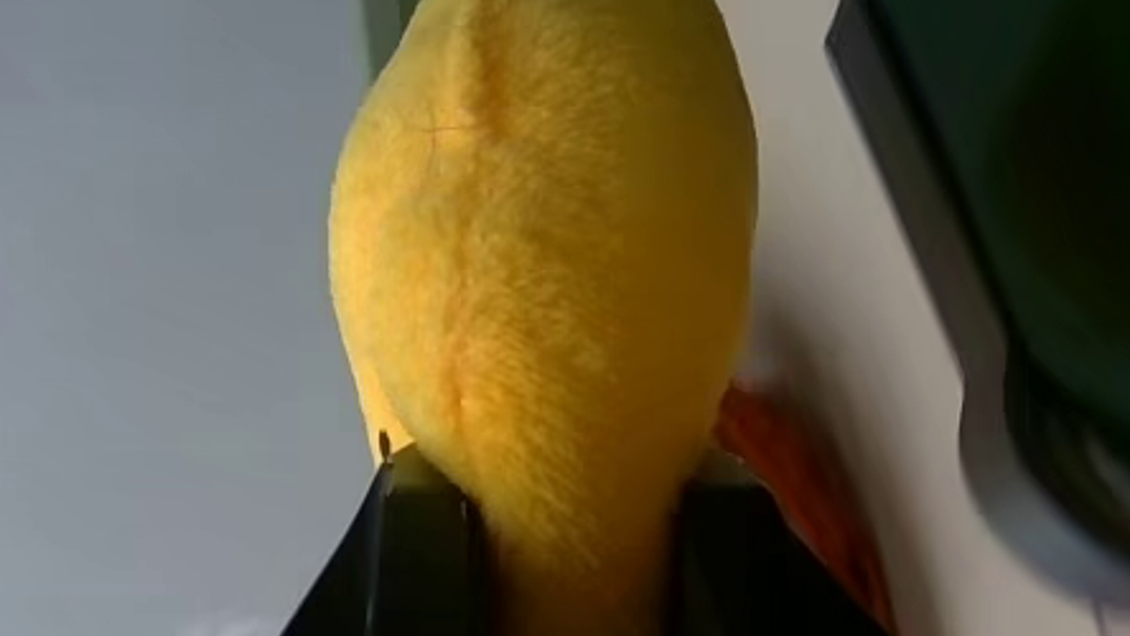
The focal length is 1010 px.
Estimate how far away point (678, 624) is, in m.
0.075
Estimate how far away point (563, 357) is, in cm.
7.3
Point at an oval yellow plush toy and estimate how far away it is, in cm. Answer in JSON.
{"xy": [543, 202], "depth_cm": 7.5}
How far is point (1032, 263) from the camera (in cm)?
12.0
